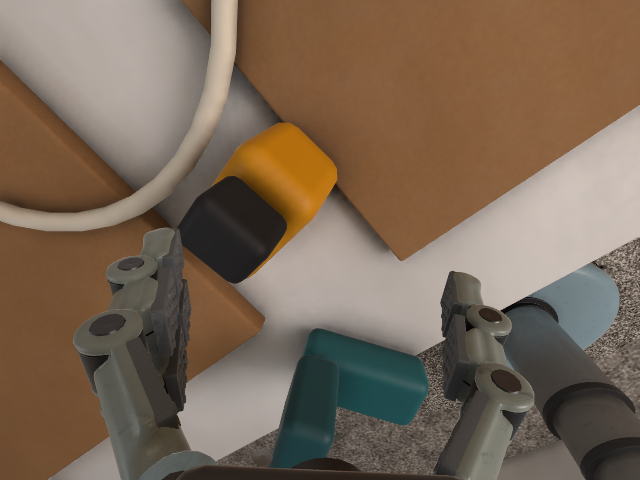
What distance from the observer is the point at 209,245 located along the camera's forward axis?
20.6 cm

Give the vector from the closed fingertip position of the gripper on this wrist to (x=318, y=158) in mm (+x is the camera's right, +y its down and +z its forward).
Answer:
(0, -91, 133)

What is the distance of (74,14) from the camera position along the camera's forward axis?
314 millimetres

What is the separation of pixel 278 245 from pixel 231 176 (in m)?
0.07

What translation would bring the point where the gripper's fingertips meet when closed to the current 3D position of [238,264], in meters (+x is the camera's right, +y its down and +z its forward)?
(-0.053, -0.002, 0.064)

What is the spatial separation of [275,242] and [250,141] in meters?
0.08

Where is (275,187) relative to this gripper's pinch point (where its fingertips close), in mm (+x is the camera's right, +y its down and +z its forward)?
(-31, -57, 85)

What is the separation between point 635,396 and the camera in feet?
4.21

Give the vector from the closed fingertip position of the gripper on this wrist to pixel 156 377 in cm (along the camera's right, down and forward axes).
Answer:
(-3.4, 1.2, -7.7)

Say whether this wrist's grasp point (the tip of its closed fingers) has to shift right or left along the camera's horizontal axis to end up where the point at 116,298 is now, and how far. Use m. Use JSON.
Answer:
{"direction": "left", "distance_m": 0.061}

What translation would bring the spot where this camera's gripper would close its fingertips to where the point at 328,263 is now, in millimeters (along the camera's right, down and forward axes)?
(12, 11, 242)

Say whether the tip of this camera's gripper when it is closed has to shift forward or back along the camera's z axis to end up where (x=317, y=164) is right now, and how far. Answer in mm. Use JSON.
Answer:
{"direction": "forward", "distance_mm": 125}

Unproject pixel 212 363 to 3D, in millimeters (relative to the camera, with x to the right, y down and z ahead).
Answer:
(-149, 171, 433)

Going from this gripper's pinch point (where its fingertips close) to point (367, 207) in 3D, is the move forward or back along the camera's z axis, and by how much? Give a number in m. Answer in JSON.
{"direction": "forward", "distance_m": 0.183}

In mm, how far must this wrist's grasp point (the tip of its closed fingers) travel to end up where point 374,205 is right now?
198

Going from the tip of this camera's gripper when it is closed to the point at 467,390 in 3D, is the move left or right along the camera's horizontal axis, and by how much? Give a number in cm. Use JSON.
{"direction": "right", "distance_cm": 4.8}

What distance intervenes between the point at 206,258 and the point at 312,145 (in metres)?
0.14

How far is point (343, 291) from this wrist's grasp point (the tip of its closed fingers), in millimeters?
261

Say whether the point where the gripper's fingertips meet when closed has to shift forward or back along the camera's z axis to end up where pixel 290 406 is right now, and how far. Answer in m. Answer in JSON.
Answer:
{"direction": "forward", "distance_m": 0.153}

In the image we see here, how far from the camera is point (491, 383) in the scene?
0.09 meters
